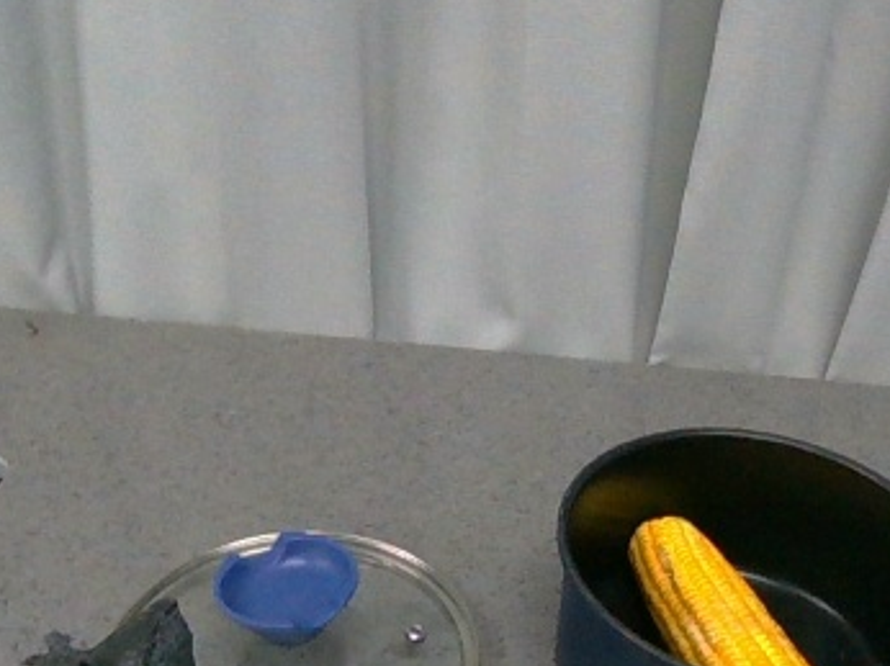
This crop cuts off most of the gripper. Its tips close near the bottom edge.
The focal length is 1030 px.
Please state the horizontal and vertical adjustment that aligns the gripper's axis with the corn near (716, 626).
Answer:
right: 7.3 centimetres, down: 21.1 centimetres
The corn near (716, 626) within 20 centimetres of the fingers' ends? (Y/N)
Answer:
N
